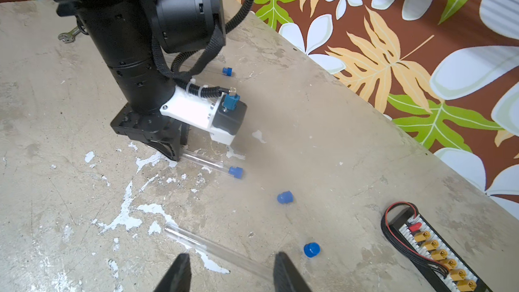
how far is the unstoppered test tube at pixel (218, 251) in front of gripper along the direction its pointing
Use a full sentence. In the pointing direction, the distance still to close between the jaws and the unstoppered test tube at pixel (218, 251) is 0.122 meters.
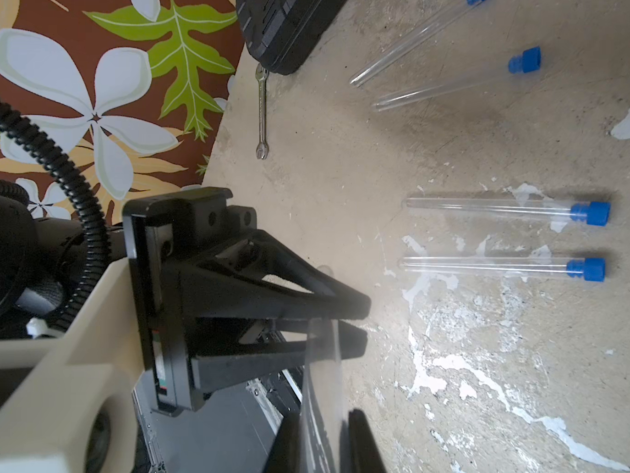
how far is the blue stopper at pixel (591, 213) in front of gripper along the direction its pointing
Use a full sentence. In the pointing direction, the distance still to close between the jaws and the blue stopper at pixel (591, 213) is 0.145 meters.
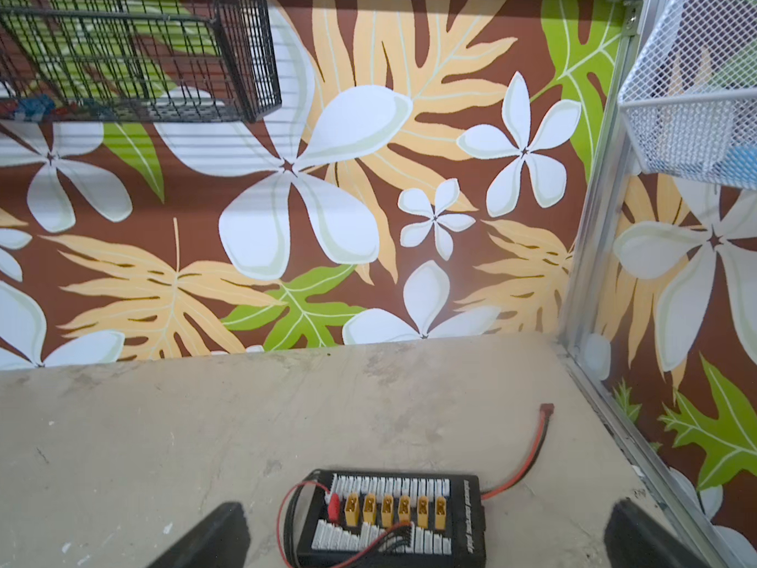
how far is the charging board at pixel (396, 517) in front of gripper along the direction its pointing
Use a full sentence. In the pointing direction, the distance still to close between the jaws and the charging board at pixel (396, 517) is 0.132 meters.
